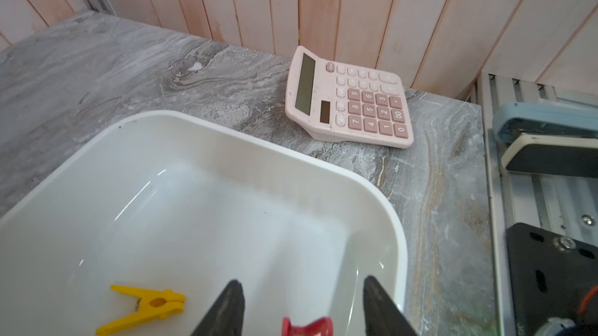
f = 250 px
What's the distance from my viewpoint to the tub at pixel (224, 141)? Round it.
21 cm

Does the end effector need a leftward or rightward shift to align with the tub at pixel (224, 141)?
Left

